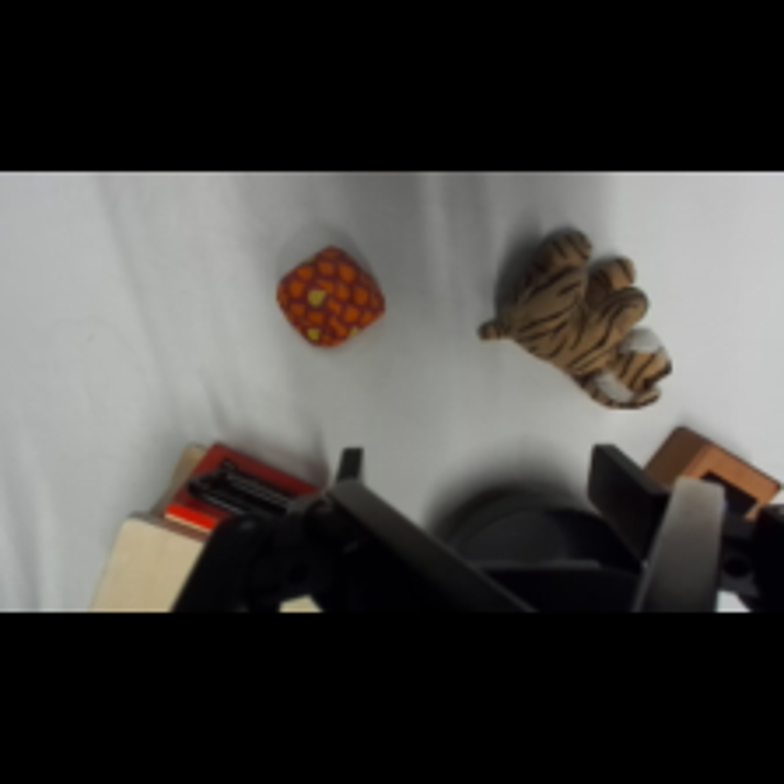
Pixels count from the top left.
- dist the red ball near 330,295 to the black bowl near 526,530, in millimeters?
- Approx. 278 millimeters.
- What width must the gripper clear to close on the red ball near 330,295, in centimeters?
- Approx. 6.2 centimeters.
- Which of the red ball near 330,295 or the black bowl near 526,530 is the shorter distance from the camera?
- The red ball.
